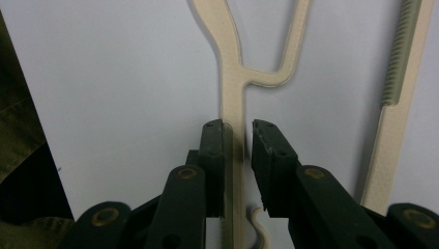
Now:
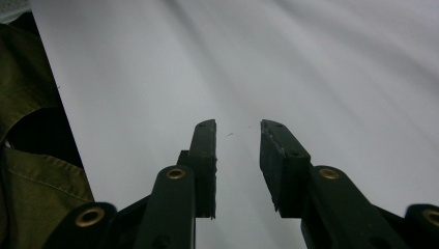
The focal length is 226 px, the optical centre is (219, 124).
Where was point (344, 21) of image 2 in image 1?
out of view
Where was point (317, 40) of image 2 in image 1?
out of view
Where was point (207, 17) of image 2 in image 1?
[348, 45]
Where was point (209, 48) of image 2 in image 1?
[341, 127]
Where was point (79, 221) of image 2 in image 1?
on the gripper
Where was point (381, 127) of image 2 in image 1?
out of view
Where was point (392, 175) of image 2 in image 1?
out of view
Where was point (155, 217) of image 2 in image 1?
on the gripper
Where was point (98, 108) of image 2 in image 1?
hidden
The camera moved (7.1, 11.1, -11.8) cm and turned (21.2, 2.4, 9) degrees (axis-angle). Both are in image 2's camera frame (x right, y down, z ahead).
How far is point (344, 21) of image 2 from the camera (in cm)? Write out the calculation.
Match in image 1: out of view, so can't triangulate
Depth ≈ 24.2 cm
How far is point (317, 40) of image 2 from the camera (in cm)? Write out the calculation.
Match in image 1: out of view, so can't triangulate
Depth ≈ 23.2 cm
